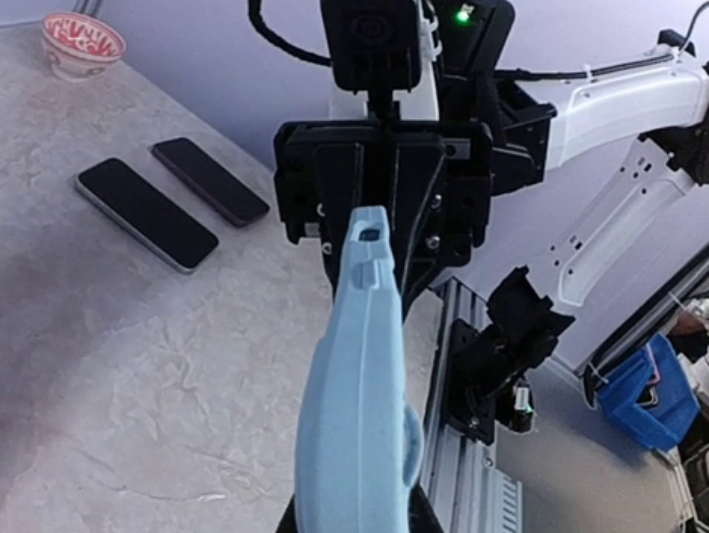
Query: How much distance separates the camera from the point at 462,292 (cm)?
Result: Approx. 79.9 cm
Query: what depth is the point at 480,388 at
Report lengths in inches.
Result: Approx. 22.6 in
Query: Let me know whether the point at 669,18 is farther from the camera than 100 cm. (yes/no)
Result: No
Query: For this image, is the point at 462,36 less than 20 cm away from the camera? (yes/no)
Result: No
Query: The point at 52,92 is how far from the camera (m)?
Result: Approx. 0.529 m
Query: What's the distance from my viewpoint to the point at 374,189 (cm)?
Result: Approx. 22.3 cm
